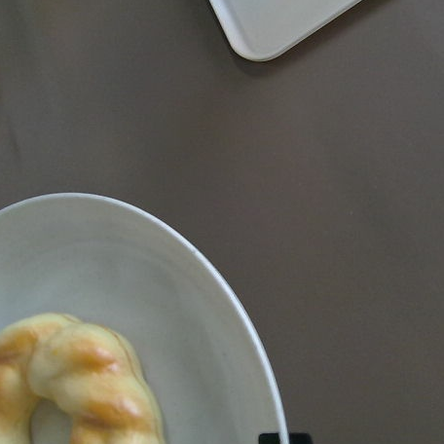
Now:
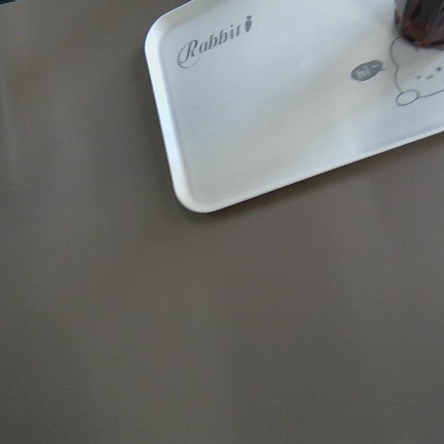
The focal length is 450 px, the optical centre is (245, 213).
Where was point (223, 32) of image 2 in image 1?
out of view
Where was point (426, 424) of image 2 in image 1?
out of view
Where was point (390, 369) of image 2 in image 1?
out of view
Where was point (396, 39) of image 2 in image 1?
out of view
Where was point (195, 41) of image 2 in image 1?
out of view
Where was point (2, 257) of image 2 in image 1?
[52, 179]
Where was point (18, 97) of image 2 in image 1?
[46, 19]
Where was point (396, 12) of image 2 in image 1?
out of view
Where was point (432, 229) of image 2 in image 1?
out of view
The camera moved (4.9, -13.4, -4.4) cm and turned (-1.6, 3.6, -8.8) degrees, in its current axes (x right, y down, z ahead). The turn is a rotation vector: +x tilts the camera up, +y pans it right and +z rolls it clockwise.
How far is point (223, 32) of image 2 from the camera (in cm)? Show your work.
Match in image 1: out of view, so can't triangulate
Depth ≈ 45.9 cm
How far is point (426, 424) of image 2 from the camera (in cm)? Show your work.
Match in image 1: out of view, so can't triangulate
Depth ≈ 34.7 cm
